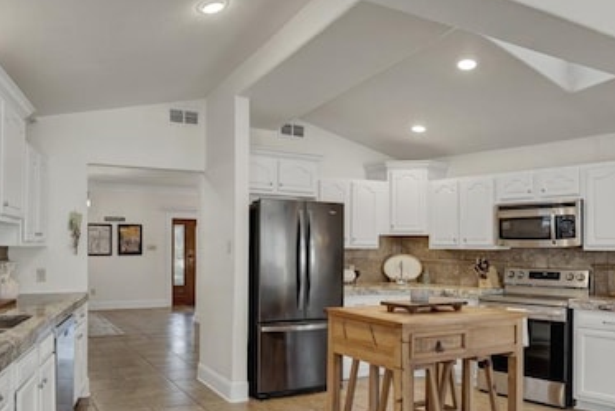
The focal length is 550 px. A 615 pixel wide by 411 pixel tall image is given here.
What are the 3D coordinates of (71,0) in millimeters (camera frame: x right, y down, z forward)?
(-1194, -1028, 2777)

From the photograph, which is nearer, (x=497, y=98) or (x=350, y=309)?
(x=350, y=309)

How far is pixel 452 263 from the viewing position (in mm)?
6181

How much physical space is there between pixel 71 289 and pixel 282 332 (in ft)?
6.32

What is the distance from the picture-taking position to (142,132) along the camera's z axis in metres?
5.09

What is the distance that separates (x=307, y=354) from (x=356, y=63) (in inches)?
97.2

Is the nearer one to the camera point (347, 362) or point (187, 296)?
point (347, 362)

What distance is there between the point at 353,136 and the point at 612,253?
9.17 ft

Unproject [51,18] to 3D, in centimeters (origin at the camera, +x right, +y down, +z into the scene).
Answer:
(-138, -100, 294)

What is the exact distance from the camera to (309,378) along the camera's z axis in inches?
189

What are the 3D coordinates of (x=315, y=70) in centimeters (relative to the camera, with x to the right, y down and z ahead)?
(5, -97, 406)

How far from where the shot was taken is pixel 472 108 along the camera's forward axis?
5.16 metres

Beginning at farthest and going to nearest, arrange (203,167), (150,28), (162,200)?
(162,200) > (203,167) > (150,28)

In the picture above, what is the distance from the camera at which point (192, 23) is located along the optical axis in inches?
136

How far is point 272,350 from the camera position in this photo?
15.2 feet

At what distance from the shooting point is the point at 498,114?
17.0 ft

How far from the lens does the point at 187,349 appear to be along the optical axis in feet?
22.0

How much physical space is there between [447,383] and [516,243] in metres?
1.85

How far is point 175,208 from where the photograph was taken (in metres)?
11.0

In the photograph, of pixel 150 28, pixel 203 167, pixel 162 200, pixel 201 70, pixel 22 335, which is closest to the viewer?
pixel 22 335

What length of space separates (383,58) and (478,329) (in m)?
1.88

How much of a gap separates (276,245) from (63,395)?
2083 millimetres
